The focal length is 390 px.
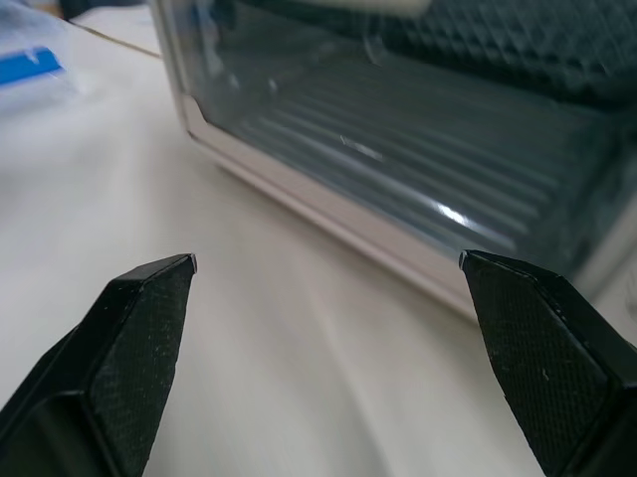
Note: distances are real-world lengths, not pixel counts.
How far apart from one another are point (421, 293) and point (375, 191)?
0.205 ft

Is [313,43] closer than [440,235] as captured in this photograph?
No

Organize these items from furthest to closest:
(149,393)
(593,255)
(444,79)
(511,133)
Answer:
(444,79), (511,133), (593,255), (149,393)

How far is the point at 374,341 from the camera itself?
184 millimetres

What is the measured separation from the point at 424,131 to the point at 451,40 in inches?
3.63

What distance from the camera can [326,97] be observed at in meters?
0.300

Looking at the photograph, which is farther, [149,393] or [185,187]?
[185,187]

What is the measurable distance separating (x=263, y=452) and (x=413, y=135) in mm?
204

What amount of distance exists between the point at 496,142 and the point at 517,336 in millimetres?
204

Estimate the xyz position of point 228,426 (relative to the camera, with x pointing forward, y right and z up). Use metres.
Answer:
(0.154, -0.033, -0.076)

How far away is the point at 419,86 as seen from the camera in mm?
304

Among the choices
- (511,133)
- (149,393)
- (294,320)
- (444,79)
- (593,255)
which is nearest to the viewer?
(149,393)

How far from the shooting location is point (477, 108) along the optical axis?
10.94 inches

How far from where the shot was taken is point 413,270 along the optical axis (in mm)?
184

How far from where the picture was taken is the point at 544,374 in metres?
0.068

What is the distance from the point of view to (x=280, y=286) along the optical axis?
210 mm

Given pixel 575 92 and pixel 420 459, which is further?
pixel 575 92

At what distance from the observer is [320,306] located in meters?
0.200

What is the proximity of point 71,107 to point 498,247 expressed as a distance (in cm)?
40.0

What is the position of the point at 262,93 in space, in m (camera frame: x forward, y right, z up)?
(0.290, -0.037, 0.104)

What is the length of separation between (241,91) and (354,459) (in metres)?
0.238

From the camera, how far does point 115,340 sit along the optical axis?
0.203ft

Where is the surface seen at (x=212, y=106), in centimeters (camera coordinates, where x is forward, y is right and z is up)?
(27.1, -6.8, 8.8)
